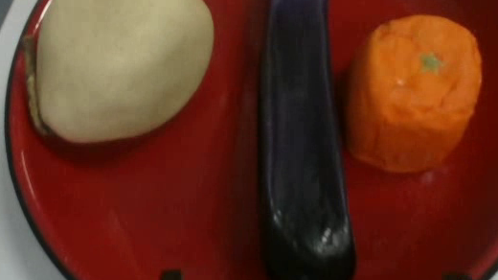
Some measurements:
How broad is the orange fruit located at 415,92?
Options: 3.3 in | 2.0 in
2.0 in
